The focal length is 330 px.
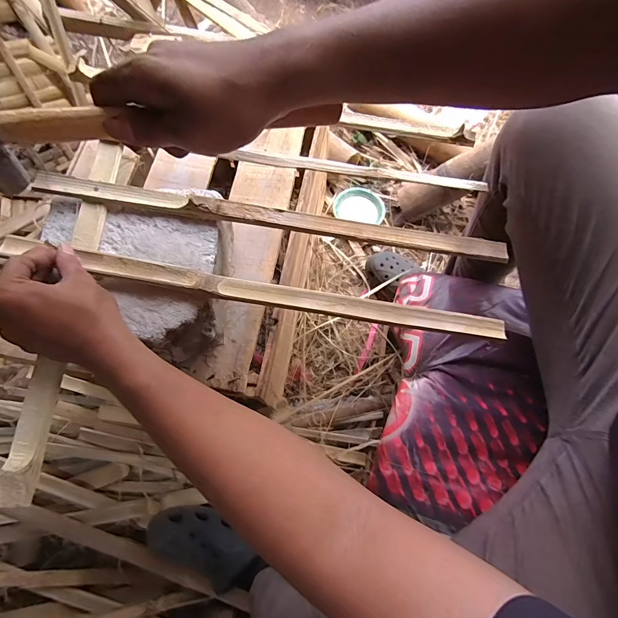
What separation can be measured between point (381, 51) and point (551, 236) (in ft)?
1.01

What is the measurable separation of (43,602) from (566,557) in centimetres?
80.8

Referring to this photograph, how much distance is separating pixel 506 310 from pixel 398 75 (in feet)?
1.41

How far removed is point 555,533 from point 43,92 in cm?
123.3

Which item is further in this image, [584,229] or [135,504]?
[135,504]

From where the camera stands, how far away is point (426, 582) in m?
0.18

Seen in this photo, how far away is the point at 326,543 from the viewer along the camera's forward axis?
7.97 inches

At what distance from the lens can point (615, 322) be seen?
359mm

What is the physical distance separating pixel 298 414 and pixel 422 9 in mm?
617

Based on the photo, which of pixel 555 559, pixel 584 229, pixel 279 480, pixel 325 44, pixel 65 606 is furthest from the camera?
pixel 65 606

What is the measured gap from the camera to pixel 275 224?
37.8 cm

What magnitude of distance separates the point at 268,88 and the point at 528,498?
42.5 centimetres

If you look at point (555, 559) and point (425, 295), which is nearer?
point (555, 559)

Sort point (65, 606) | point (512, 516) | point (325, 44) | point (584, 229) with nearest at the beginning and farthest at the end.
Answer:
point (325, 44) → point (512, 516) → point (584, 229) → point (65, 606)

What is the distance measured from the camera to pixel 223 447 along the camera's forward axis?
23.7 cm

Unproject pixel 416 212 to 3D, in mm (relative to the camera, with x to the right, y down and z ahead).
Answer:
(273, -242, 861)

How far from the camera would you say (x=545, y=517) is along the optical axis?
0.997 feet

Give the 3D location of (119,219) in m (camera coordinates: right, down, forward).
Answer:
(-0.210, -0.098, 0.378)

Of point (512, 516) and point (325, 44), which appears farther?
point (512, 516)

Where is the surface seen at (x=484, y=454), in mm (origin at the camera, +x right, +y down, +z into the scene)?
(243, 202, 451)

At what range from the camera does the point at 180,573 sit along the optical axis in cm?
55.7

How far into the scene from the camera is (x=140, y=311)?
343 mm

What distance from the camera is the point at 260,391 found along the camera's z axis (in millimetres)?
414
